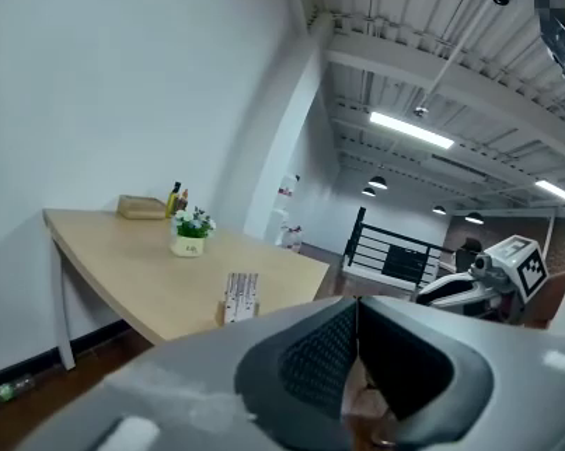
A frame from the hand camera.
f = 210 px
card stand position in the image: x=241, y=299
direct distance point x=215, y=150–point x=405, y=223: 4.1 m
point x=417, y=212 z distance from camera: 3.9 m
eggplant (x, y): no eggplant in view
